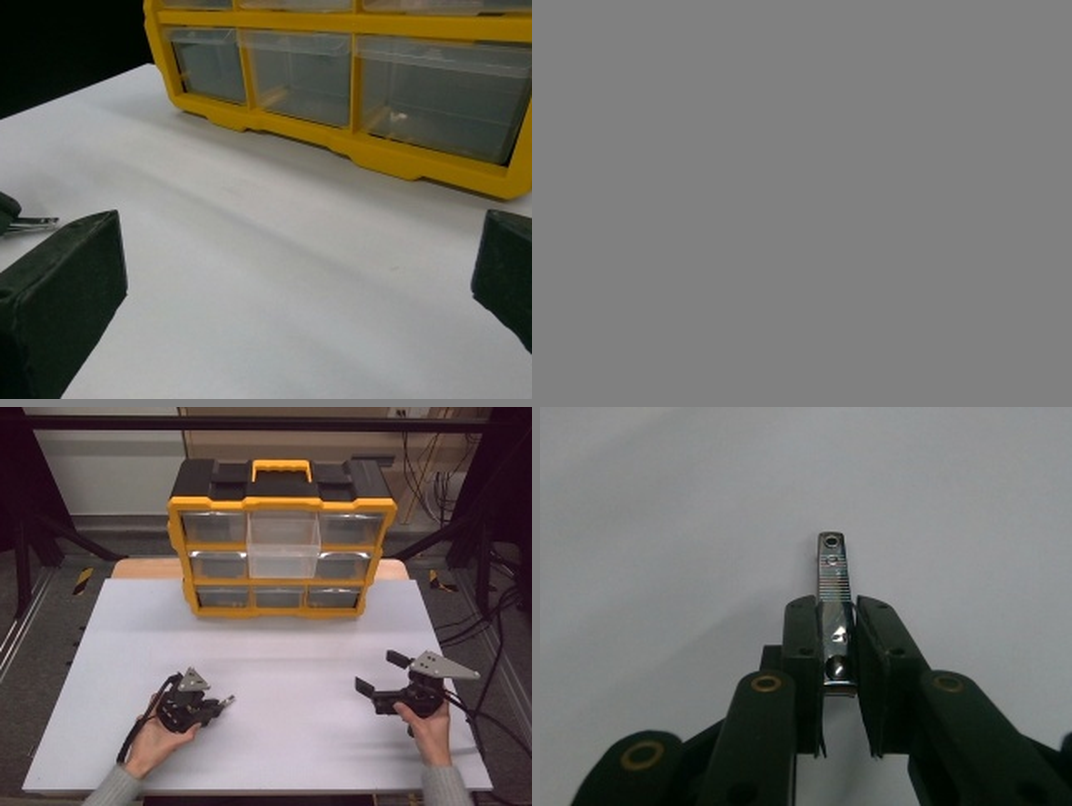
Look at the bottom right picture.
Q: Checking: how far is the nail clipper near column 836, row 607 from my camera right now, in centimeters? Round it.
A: 10 centimeters
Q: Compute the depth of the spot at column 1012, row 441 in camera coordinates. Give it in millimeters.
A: 170 millimeters
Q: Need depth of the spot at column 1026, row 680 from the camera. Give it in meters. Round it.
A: 0.13 meters
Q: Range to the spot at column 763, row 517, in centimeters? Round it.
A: 14 centimeters
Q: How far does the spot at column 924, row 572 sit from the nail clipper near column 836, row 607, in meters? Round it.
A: 0.06 meters
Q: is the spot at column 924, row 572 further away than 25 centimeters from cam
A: no
